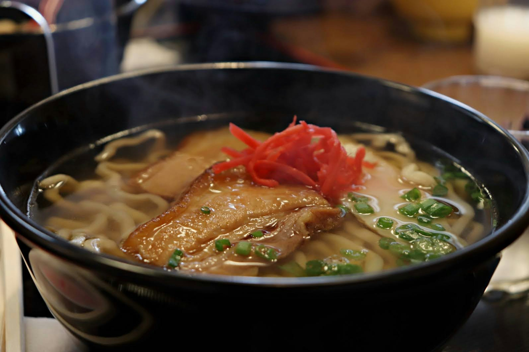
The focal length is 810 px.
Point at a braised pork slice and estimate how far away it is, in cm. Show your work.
Pixel: (231, 224)
Endpoints: (124, 243), (339, 210)
Apparent span = sqrt((339 - 124)**2 + (243 - 210)**2) = 218 px
Physical span ~ 7.2 cm
Distance from the camera = focal length * physical span / apparent span = 810 * 7.2 / 218 = 26.8 cm
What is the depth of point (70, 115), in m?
0.309
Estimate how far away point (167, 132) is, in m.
0.349
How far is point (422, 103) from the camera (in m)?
0.326
